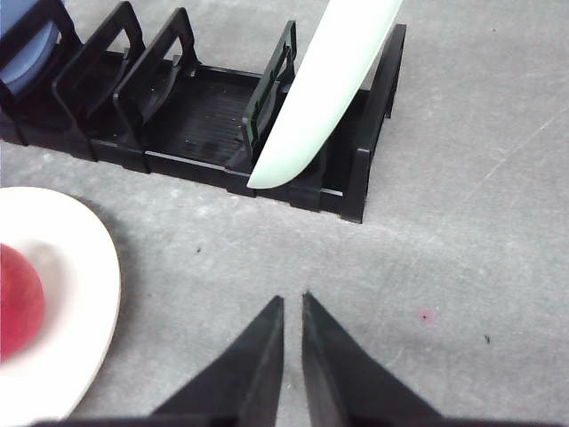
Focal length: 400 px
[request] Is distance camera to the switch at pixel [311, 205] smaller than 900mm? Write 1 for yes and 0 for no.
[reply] switch not found
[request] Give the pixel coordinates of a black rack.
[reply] [196, 124]
